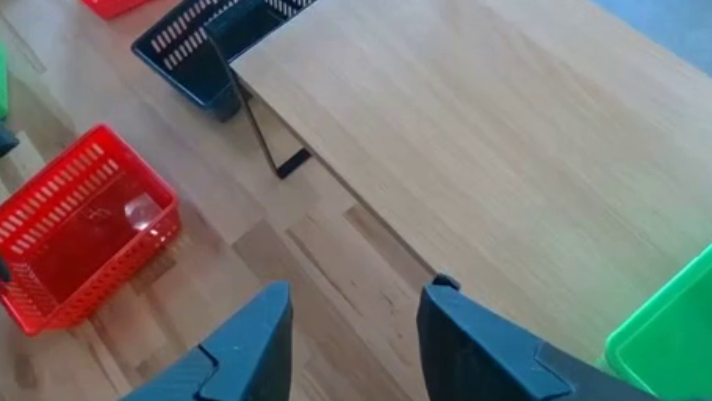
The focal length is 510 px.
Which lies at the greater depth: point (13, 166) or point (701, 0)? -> point (701, 0)
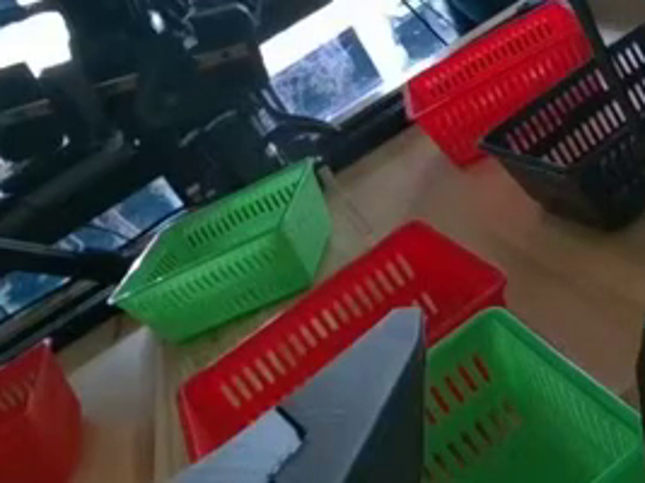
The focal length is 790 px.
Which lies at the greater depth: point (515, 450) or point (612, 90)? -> point (612, 90)
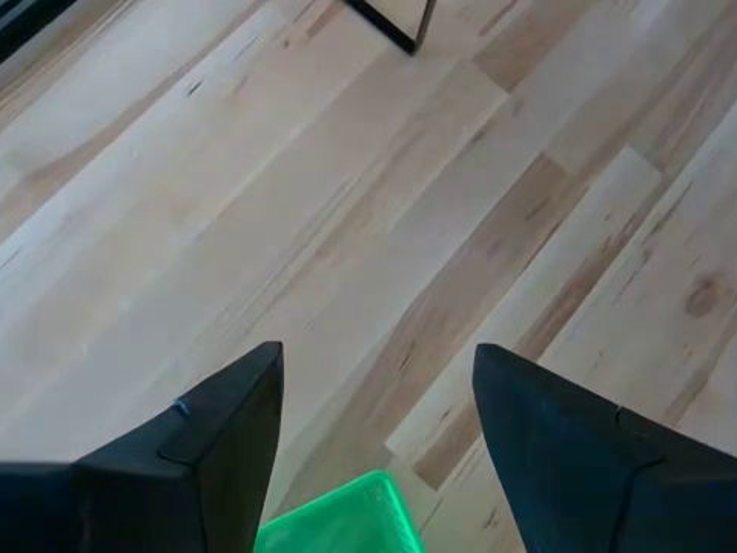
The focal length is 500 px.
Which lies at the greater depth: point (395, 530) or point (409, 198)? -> point (409, 198)
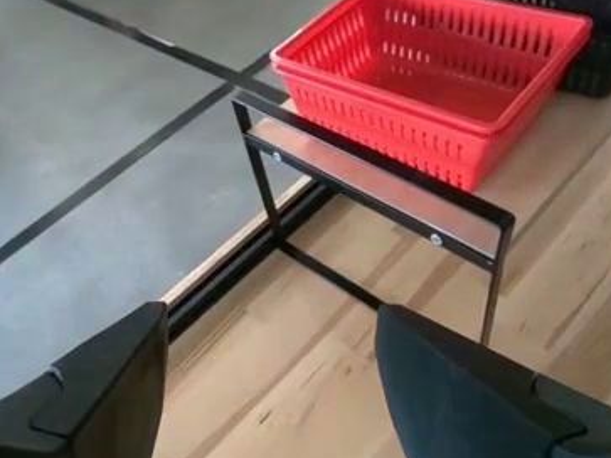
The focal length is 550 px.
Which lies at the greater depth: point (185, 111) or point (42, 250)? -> point (185, 111)
